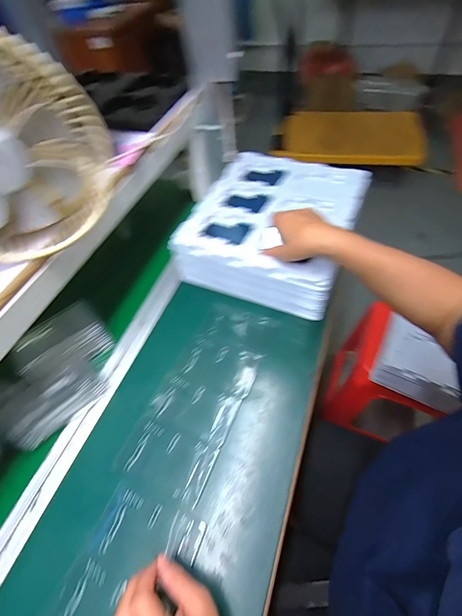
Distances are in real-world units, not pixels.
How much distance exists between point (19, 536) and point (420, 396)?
2.478 feet

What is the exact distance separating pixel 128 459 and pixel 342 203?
559 millimetres

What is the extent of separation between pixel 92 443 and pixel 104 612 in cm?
18.6

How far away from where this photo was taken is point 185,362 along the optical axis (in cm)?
50.8

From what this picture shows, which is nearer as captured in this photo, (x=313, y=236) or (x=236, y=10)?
(x=313, y=236)

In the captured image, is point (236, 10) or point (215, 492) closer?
point (215, 492)

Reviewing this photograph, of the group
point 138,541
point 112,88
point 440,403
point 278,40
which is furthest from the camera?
point 278,40

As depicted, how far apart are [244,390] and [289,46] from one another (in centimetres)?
202.1

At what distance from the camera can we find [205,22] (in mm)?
493

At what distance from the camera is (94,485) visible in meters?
0.412

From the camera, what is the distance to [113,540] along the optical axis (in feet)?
1.218

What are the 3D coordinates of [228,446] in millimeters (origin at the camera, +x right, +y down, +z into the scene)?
(-4, 194, 428)

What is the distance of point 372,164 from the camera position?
1.786m

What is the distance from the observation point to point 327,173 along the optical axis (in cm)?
62.6

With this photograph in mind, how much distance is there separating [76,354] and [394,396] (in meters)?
0.708

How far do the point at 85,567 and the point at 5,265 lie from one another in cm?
35.9

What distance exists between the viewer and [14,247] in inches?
13.88

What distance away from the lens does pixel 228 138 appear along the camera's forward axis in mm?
677

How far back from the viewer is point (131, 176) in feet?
1.547

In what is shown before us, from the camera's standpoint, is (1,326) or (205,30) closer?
(1,326)

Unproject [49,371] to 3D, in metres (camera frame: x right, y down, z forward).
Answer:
(-0.285, 0.099, 0.481)

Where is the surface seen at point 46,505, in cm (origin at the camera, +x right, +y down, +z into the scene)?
(-25.0, 26.7, 41.4)

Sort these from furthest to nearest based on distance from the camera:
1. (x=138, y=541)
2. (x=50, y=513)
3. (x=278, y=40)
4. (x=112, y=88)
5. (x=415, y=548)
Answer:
(x=278, y=40) → (x=112, y=88) → (x=50, y=513) → (x=138, y=541) → (x=415, y=548)
